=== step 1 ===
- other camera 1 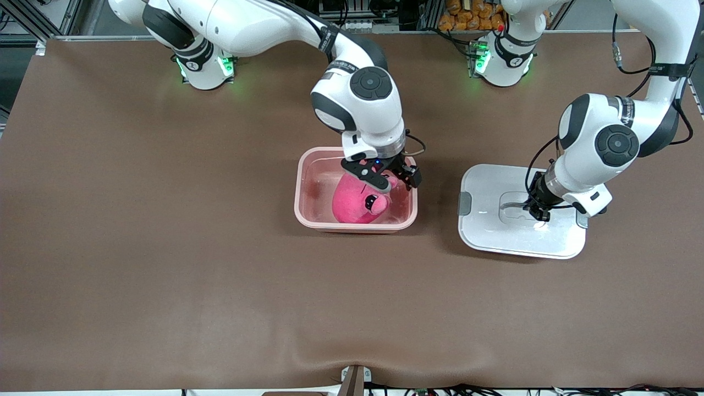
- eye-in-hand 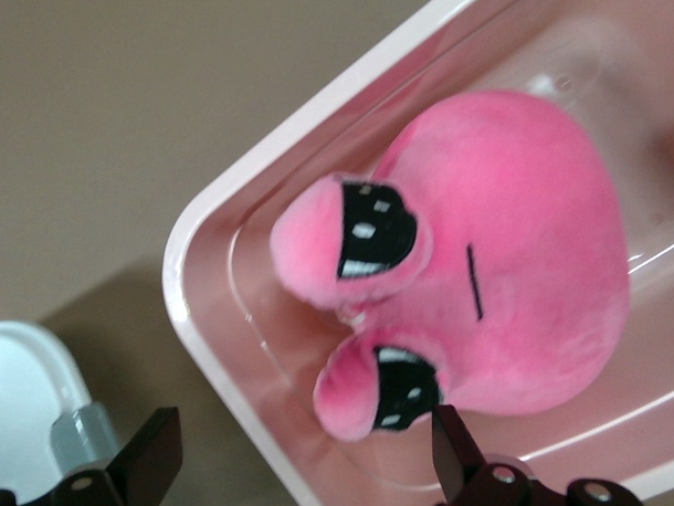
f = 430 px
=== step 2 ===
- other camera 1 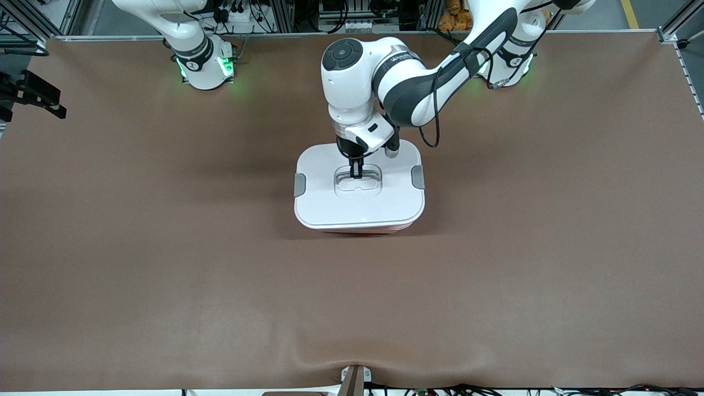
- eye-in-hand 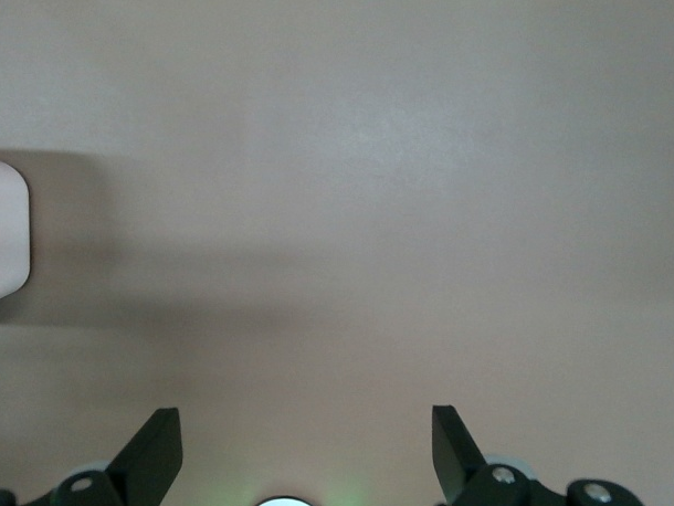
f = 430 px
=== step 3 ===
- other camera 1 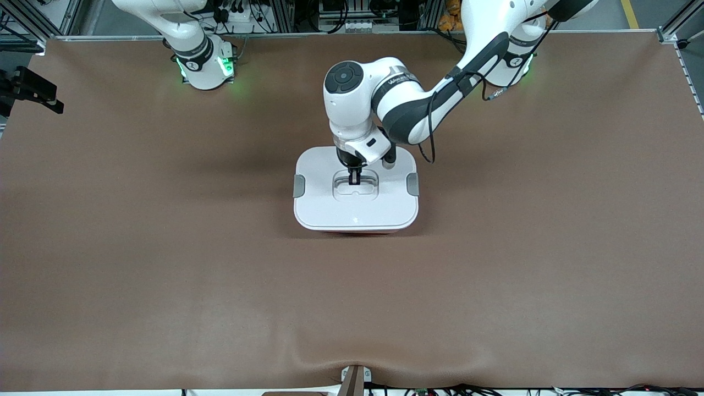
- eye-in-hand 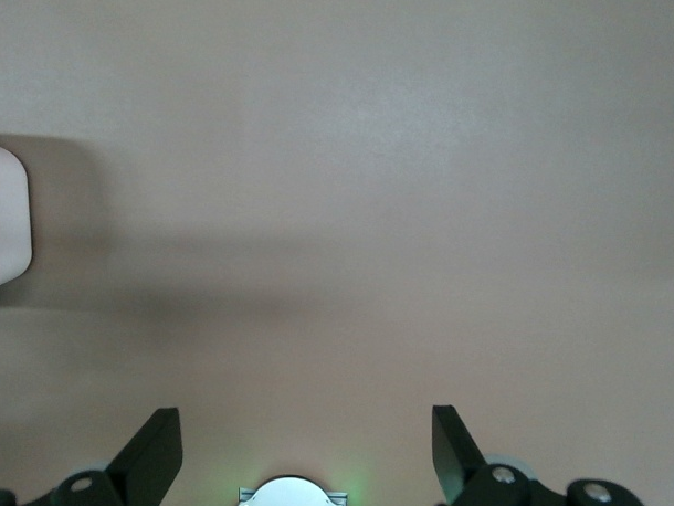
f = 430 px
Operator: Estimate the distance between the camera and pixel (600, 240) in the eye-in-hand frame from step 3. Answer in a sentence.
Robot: I'd estimate 64.7 centimetres.
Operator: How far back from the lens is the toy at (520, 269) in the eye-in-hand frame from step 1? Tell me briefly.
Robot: About 19.1 centimetres.
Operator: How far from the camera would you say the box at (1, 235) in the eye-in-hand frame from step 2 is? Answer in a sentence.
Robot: That's 54.6 centimetres.
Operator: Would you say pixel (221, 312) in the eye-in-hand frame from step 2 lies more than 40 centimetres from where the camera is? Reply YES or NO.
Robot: YES.
